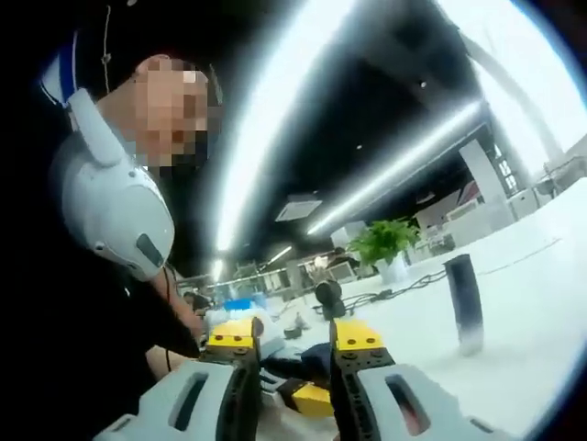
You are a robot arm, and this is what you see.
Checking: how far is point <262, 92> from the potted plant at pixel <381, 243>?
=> Approx. 1.80 m
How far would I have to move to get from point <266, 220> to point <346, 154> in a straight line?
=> Approx. 2.33 m
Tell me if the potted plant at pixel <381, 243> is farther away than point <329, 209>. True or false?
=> False
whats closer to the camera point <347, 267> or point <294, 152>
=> Point <294, 152>
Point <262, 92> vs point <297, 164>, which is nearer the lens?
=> Point <262, 92>
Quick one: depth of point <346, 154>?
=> Approx. 2.98 m
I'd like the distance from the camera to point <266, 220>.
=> Approx. 4.40 m
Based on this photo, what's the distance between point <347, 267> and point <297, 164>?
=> Approx. 1.91 m
